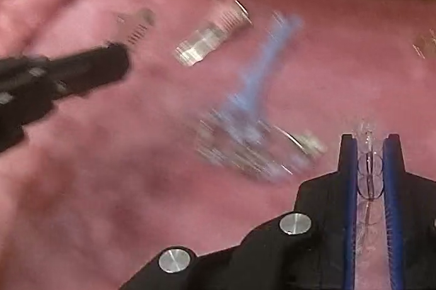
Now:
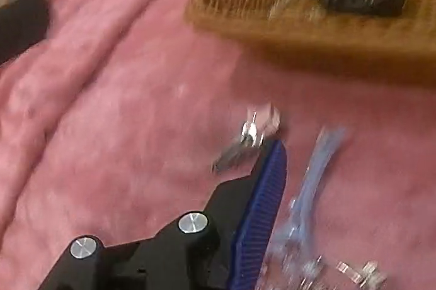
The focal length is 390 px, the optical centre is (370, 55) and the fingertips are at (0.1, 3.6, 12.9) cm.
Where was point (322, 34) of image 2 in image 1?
out of view
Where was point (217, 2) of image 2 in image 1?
out of view
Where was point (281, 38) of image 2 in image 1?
out of view
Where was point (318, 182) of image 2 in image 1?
[272, 63]
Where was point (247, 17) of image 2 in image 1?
out of view
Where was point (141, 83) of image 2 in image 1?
out of view
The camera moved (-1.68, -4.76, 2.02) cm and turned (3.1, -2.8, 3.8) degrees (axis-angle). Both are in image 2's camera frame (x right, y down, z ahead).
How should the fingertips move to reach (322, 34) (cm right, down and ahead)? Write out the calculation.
Match in image 1: out of view, so can't triangulate
Depth ≈ 19.2 cm
Right of the camera = (x - centre x) · depth / focal length = (322 - 370) · 19.2 / 390 = -2.4 cm
Down from the camera = (y - centre y) · depth / focal length = (34 - 55) · 19.2 / 390 = -1.0 cm
From the fingertips = (right, down, depth) - fingertips = (-2.4, -1.0, 19.2) - (0.1, 3.6, 12.9) = (-2.5, -4.6, 6.3) cm
If I closed now, would that point be between the fingertips? no
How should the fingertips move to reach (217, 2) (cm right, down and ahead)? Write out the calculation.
Match in image 1: out of view, so can't triangulate
Depth ≈ 25.1 cm
Right of the camera ≈ -10.6 cm
Down from the camera ≈ -3.7 cm
From the fingertips = (right, down, depth) - fingertips = (-10.6, -3.7, 25.1) - (0.1, 3.6, 12.9) = (-10.7, -7.3, 12.2) cm
If I closed now, would that point be between the fingertips? no
